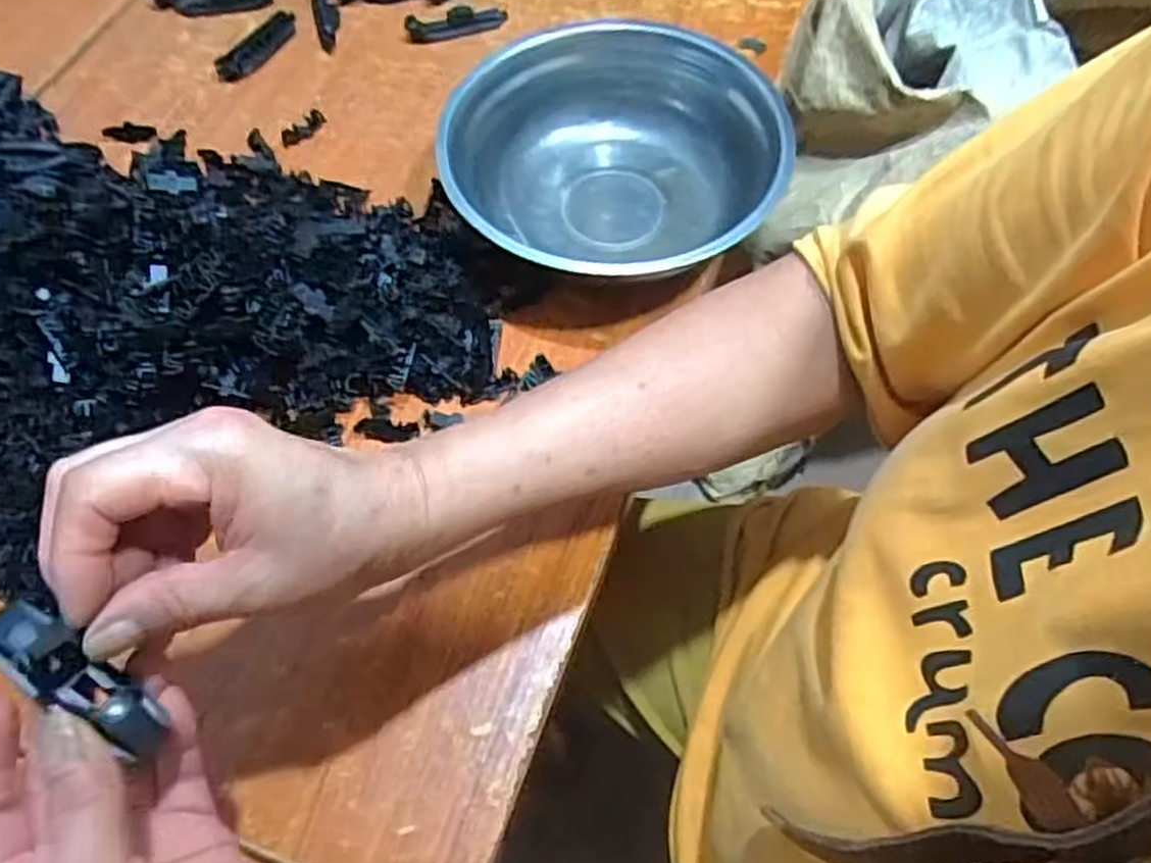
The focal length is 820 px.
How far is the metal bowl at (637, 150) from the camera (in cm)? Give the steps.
Endpoints: (435, 148), (795, 148)
Actual size ≈ 21.8 cm
Size in the image = 795 - 435 = 360 px
Distance from the camera = focal length × actual size / size in the image = 820 × 21.8 / 360 = 49.7 cm
